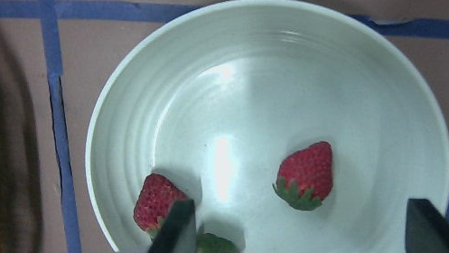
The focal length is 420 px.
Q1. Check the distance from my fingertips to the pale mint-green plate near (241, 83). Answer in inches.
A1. 3.6 in

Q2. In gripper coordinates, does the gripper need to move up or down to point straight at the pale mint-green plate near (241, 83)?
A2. up

